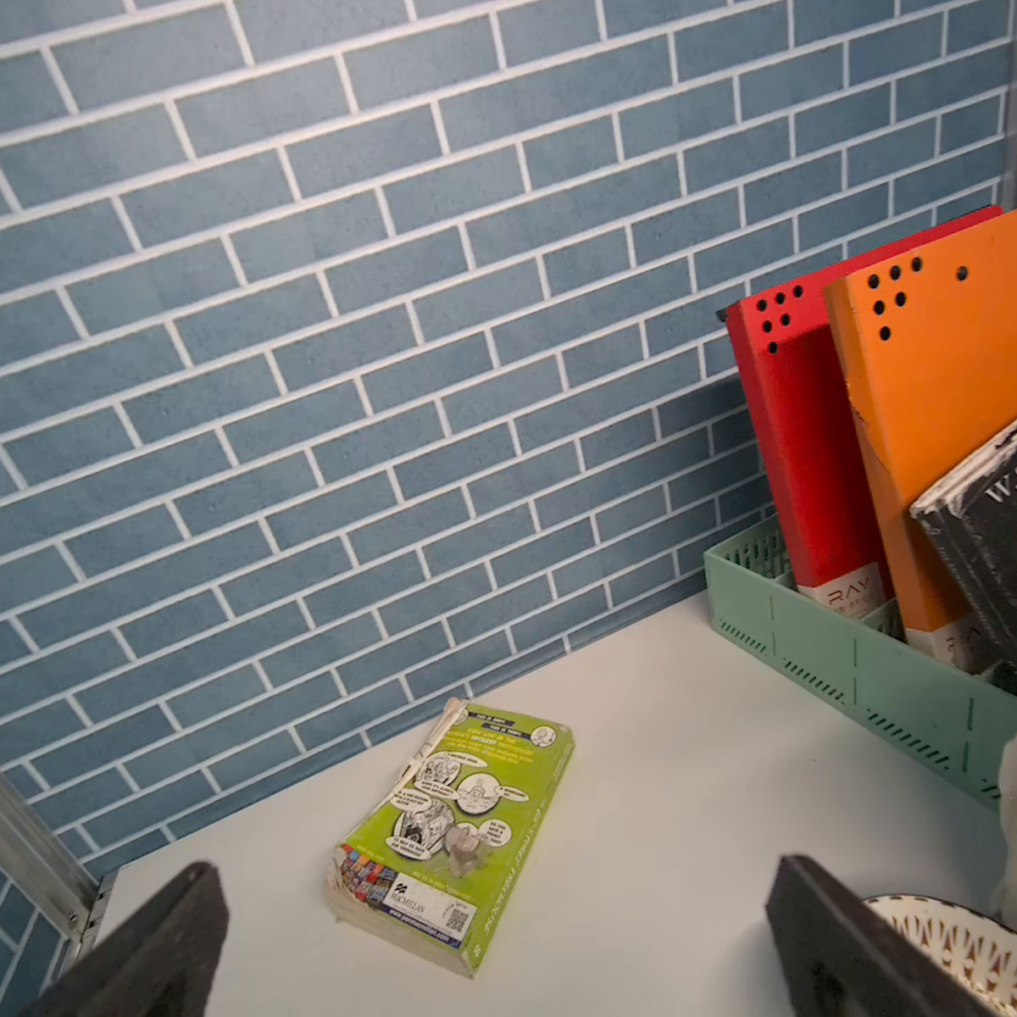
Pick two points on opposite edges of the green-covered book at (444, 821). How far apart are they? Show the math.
True size ≈ 12.1 cm
Opposite edges: (387, 796), (525, 856)
Size in pixels = √((525 - 387)² + (856 - 796)²) = 150 px
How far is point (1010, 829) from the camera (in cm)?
26.4
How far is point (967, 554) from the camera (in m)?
0.324
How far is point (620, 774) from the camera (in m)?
0.470
